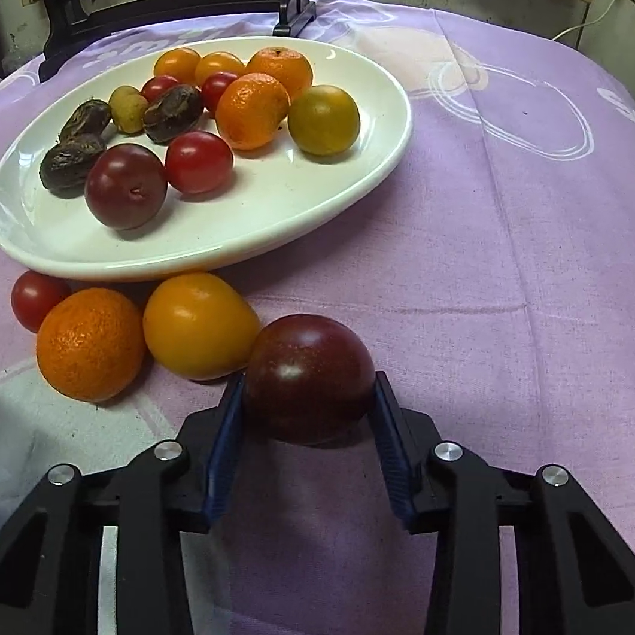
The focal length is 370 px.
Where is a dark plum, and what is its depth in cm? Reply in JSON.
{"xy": [307, 377], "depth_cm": 9.8}
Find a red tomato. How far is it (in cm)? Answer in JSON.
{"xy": [38, 300], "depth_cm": 12.3}
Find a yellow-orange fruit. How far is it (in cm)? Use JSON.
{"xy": [200, 325], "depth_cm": 11.2}
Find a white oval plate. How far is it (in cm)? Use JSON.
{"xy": [247, 215], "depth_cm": 16.5}
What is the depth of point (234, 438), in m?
0.094
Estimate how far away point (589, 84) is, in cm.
28.3
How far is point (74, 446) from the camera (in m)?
0.112
